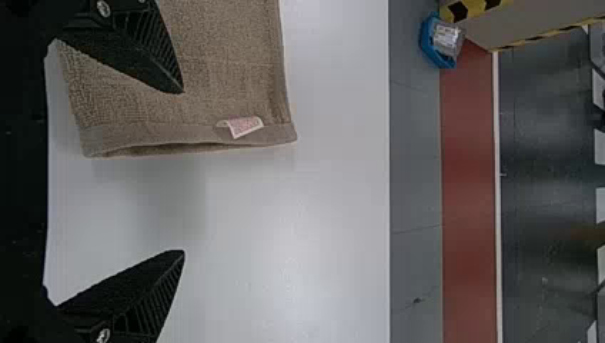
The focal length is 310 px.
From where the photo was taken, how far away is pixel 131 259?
21.8cm

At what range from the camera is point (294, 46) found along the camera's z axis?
0.31 meters

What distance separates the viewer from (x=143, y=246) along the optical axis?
222 mm

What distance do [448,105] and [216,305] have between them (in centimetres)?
217.7

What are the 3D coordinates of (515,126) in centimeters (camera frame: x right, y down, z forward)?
(193.2, -40.4, 284.5)

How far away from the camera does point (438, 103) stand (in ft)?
6.59

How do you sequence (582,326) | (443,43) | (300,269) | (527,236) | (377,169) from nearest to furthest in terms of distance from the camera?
(300,269)
(377,169)
(443,43)
(527,236)
(582,326)

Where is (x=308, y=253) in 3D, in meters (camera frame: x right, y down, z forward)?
(0.002, 0.083, 0.309)

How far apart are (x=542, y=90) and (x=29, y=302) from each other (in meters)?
4.32

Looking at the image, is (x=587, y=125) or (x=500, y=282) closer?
(x=500, y=282)

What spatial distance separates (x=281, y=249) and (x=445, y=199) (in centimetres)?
197.6

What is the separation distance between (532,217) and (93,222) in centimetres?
376.6

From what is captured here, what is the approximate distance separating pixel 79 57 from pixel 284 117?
15.9cm

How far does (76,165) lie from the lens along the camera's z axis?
0.20m

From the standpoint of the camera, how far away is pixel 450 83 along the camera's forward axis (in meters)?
2.10

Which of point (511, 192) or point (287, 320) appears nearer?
point (287, 320)

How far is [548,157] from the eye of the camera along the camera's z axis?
3425mm

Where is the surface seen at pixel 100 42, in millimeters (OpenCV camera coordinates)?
(-94, -58, 140)

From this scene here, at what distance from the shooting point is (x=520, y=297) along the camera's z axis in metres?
2.80

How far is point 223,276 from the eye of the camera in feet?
0.84

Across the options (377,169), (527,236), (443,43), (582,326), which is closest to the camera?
(377,169)

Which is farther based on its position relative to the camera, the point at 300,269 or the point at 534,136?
the point at 534,136

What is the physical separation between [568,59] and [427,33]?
3517mm
